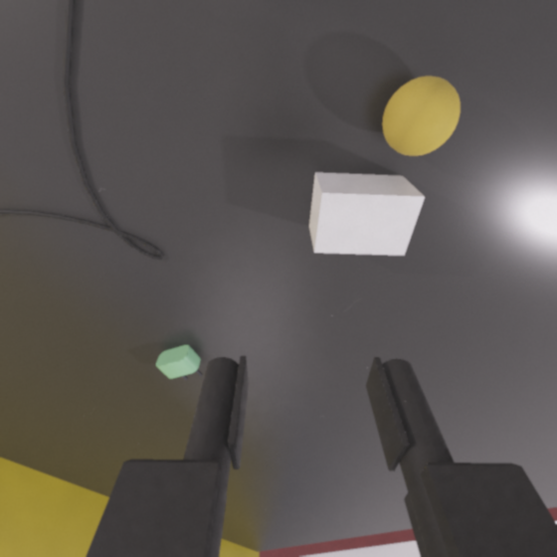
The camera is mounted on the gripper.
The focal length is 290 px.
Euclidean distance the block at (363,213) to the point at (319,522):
81.9 cm
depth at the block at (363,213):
18.2 cm
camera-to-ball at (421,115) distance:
15.1 cm
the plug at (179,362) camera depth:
29.9 cm
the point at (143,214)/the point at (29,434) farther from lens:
The point at (29,434)
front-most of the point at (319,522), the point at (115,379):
The point at (115,379)
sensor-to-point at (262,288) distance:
26.9 cm
